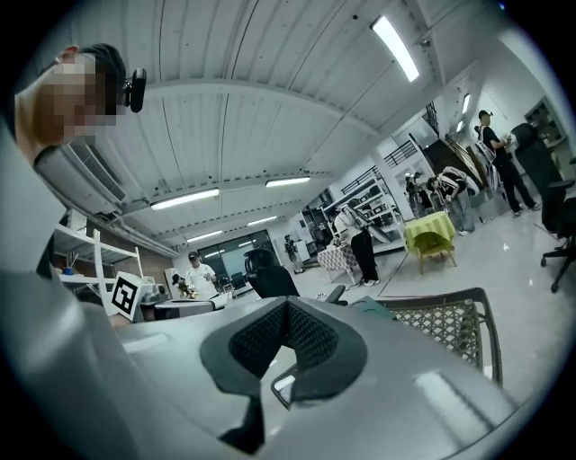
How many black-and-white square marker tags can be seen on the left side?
One.
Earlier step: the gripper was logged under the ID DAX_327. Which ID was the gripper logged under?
DAX_327
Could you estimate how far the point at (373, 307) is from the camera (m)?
~0.47 m
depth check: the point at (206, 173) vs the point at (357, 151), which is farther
the point at (357, 151)
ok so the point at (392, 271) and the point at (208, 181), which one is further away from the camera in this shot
the point at (208, 181)
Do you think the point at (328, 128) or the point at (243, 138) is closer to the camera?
the point at (243, 138)
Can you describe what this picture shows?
A fisheye view over a gripper's dark jaws shows a large bright workshop where several people stand at tables, with office chairs and shelves around the room.
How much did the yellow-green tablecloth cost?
I can't tell its cost from the photo.
